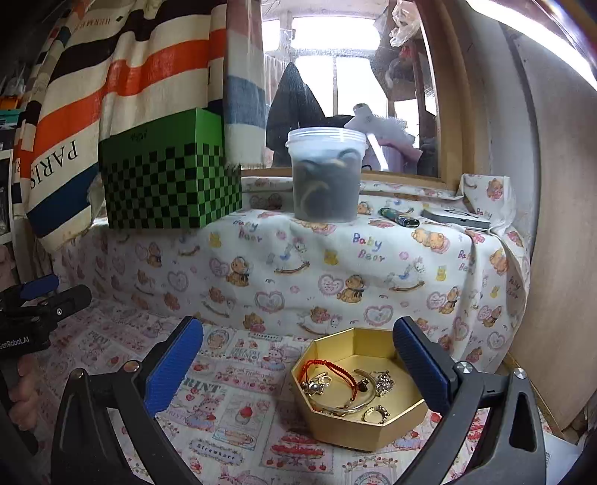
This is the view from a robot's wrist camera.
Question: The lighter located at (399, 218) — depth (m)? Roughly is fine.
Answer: Close to 0.25 metres.

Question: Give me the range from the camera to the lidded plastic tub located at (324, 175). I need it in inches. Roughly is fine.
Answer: Approximately 9 inches.

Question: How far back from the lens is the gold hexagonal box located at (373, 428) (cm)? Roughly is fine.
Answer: 11 centimetres.

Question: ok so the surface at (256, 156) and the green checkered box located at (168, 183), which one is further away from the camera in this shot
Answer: Looks like the surface at (256, 156).

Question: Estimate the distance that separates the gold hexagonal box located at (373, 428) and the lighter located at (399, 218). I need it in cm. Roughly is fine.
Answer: Just about 22 centimetres.

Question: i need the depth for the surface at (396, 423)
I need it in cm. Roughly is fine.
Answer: Maybe 11 centimetres.

